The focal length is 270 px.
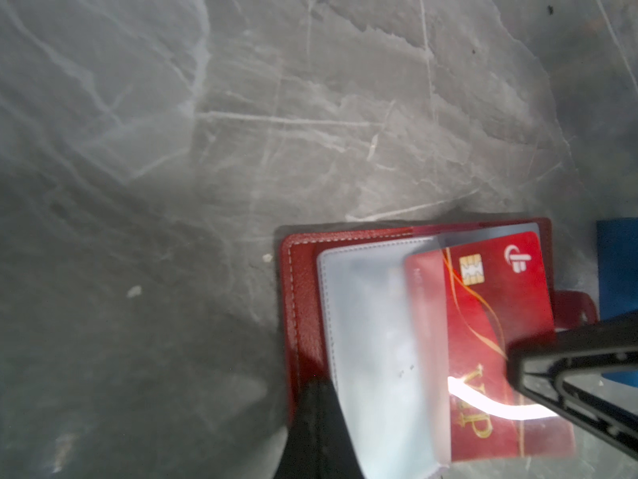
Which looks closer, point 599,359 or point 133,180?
point 133,180

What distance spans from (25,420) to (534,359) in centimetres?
16.6

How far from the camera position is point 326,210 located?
100mm

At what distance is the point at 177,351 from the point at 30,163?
0.059 meters

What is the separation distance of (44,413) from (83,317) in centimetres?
2.3

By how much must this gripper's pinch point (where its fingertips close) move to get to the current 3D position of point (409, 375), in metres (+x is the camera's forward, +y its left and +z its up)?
(0.014, -0.036, 0.000)

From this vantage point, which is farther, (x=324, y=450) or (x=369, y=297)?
(x=369, y=297)

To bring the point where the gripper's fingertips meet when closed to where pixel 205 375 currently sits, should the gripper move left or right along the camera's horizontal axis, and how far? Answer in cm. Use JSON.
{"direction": "left", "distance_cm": 3.6}

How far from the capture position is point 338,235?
0.327 ft

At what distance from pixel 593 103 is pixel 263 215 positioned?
24.3cm

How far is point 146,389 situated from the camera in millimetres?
77

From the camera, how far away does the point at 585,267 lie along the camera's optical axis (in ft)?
0.587

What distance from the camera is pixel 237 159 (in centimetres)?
8.8

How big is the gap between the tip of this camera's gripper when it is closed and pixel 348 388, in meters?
0.011

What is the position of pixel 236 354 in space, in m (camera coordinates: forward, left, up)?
(0.087, 0.027, -0.035)

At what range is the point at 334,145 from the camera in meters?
0.102

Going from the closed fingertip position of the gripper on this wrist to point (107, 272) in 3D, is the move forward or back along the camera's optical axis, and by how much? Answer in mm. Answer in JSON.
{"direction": "back", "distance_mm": 20}

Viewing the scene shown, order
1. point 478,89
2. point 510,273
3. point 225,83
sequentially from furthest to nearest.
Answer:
point 478,89
point 510,273
point 225,83

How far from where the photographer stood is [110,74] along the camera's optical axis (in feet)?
0.245

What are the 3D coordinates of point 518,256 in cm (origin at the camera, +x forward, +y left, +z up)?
(11.6, -8.8, -0.7)

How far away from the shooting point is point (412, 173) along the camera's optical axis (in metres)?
0.116

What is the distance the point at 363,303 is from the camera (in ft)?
0.333

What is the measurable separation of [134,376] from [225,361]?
0.024 metres

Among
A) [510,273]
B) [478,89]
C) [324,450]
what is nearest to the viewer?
[324,450]

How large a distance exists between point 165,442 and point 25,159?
0.263 feet

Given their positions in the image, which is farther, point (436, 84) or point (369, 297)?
point (436, 84)

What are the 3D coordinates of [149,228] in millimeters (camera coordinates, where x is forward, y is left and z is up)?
(78, 49, 3)
